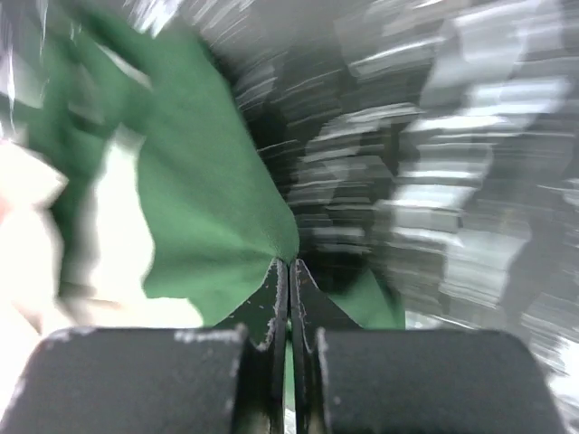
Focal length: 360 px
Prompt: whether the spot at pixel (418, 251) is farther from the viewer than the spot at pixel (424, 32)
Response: Yes

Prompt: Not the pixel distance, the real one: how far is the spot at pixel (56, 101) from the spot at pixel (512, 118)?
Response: About 12.2 inches

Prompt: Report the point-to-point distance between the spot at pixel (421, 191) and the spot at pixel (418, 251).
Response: About 1.6 inches

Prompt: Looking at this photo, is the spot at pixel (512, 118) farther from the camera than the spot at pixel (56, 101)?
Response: No

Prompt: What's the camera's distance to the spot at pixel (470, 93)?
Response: About 8.1 inches

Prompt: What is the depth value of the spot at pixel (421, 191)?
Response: About 8.8 inches

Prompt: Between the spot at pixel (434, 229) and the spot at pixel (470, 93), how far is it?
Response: About 3.3 inches

